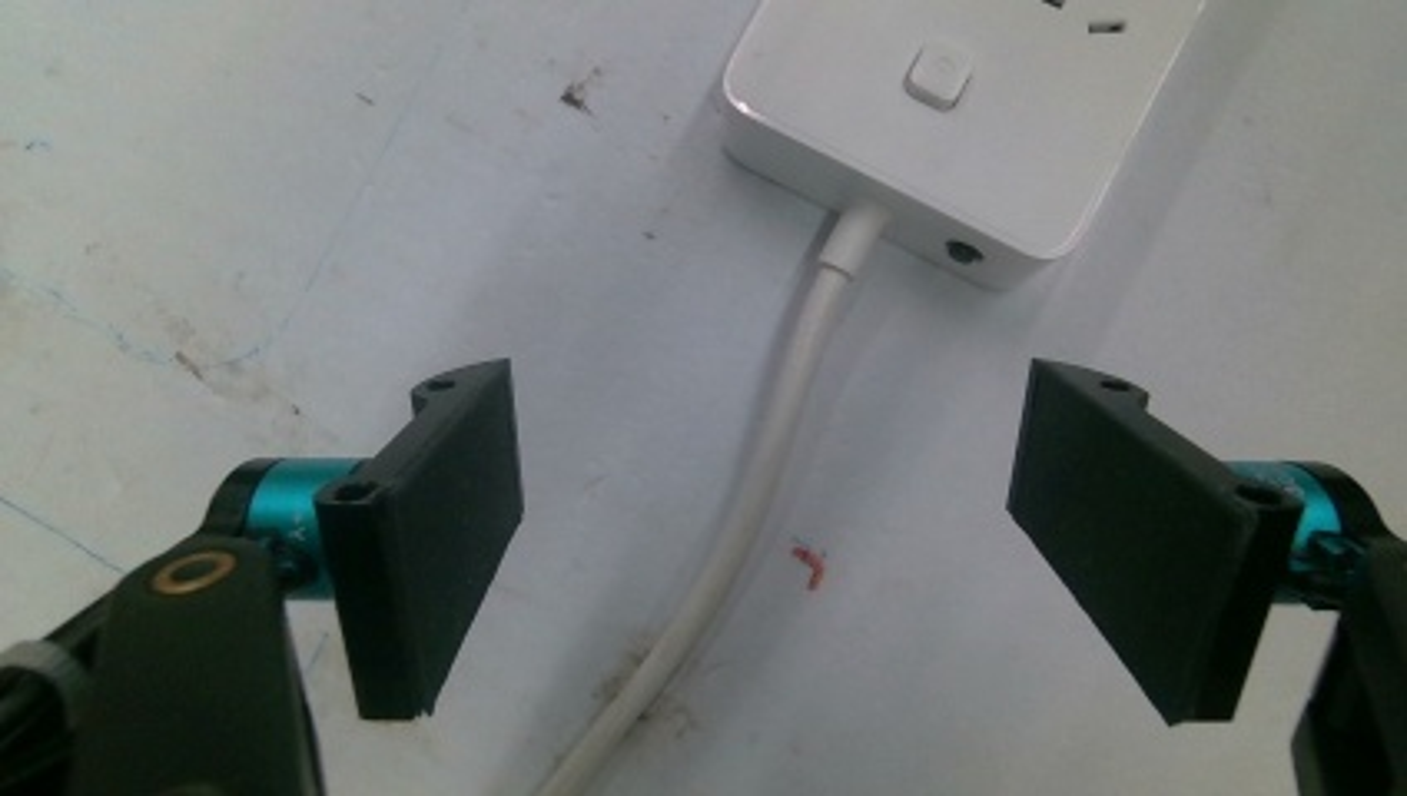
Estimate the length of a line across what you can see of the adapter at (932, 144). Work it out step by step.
True size ≈ 8.7 cm
Opposite edges: (728, 144), (1129, 144)
Size in pixels = 1129 - 728 = 401 px
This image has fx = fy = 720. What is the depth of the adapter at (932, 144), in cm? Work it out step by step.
Depth = focal length · true size / size in pixels = 720 · 8.7 / 401 = 15.6 cm
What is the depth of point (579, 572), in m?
0.18
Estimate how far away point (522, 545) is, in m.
0.18
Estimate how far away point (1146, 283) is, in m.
0.18
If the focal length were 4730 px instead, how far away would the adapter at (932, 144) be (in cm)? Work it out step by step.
Depth = focal length · true size / size in pixels = 4730 · 8.7 / 401 = 102.6 cm
